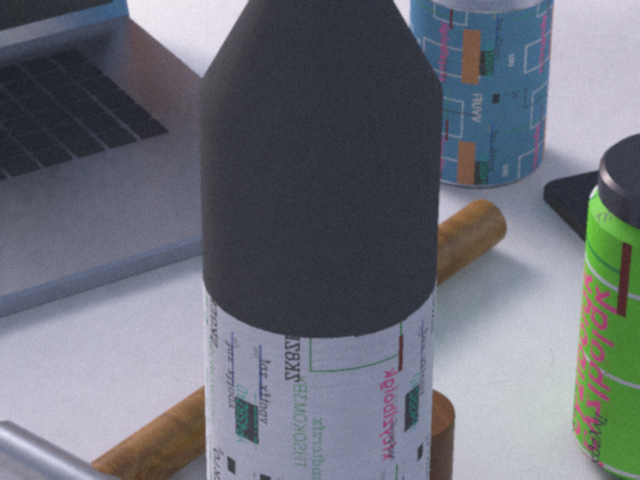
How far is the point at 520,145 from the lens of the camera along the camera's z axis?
1238 mm

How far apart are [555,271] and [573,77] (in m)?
0.21

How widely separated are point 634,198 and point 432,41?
26.7 centimetres

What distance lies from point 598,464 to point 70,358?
25.4cm

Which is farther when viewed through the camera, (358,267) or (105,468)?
(105,468)

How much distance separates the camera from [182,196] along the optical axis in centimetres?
121.8

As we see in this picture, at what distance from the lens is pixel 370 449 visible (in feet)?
2.92

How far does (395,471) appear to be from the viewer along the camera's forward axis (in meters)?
0.90

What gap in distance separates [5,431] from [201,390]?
0.09m

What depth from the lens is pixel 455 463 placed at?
3.442 feet

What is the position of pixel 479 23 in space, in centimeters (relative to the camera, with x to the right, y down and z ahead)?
(8.0, -10.9, 119.3)

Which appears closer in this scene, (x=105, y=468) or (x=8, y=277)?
(x=105, y=468)

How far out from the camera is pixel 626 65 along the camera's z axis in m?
1.37

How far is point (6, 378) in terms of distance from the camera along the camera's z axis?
110.2 cm

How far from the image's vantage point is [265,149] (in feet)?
2.69

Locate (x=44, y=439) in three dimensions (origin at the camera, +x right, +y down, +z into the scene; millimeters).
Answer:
(-118, 86, 1022)

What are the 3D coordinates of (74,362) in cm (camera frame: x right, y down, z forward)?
(-11.5, 5.7, 111.3)

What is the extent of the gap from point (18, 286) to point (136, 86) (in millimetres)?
207

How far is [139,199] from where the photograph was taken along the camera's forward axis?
1.22 metres

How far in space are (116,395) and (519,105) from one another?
27.5 cm

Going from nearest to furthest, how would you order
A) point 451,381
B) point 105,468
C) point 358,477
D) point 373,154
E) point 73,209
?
point 373,154 → point 358,477 → point 105,468 → point 451,381 → point 73,209

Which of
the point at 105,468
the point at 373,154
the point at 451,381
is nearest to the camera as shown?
the point at 373,154
